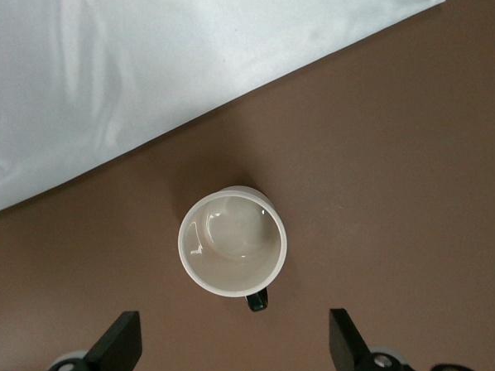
Q1. By how much should the gripper move forward to bring its tips level with the white mug? (in metres)
A1. 0.194 metres

Q2. am i left of the white mug
True or false?
A2. false

